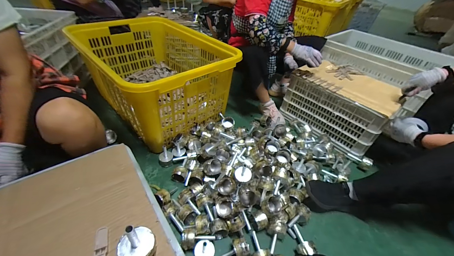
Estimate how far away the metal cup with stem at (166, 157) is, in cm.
89.8
